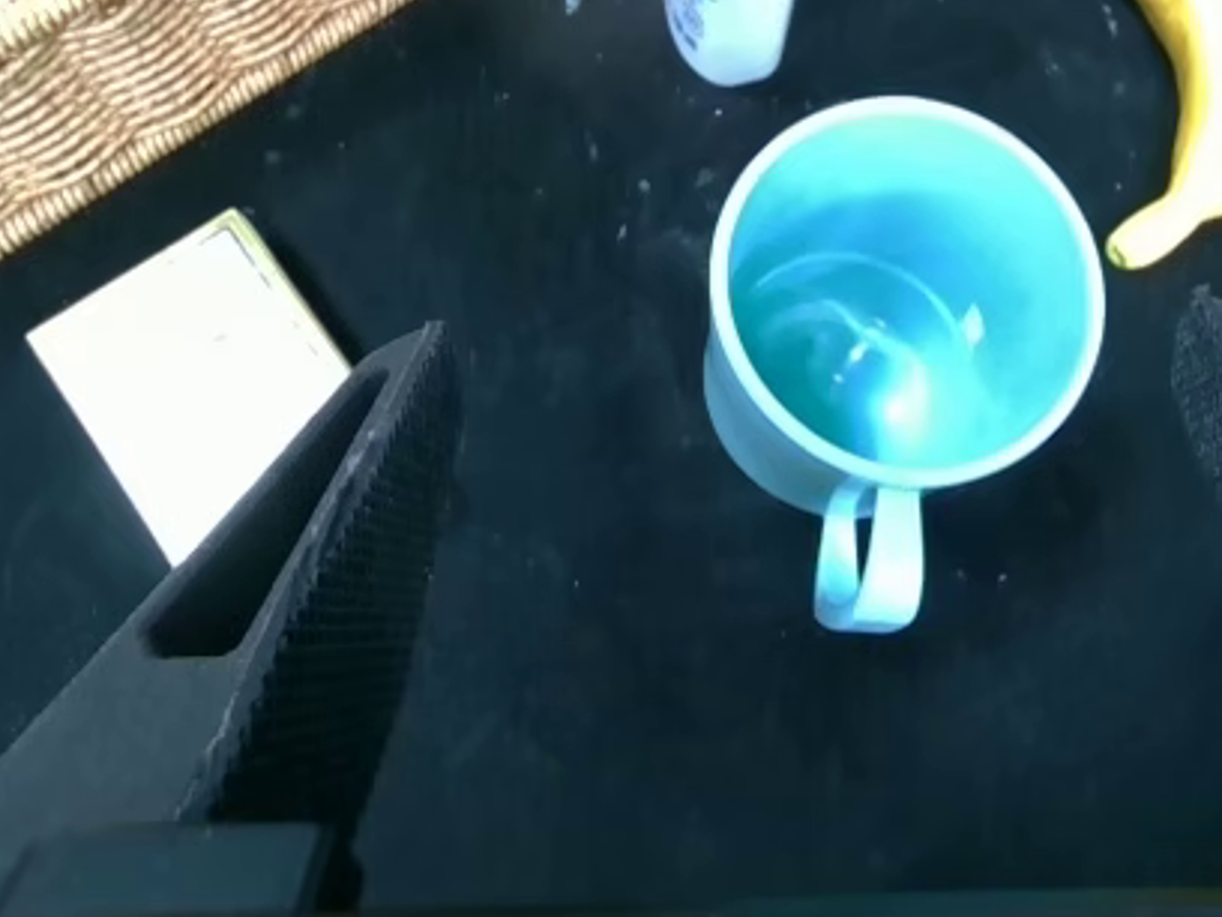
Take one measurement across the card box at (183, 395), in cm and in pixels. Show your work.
Real span ≈ 6.2 cm
Edges: (99, 450), (313, 311)
Span in the image = √((313 - 99)² + (450 - 311)²) = 255 px
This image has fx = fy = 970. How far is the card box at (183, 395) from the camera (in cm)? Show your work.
Depth = focal length × real span / span in the image = 970 × 6.2 / 255 = 23.6 cm
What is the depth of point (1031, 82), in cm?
30.7
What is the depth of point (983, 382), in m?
0.232
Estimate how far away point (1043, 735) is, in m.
0.253
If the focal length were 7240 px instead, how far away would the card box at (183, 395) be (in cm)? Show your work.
Depth = focal length × real span / span in the image = 7240 × 6.2 / 255 = 176.0 cm
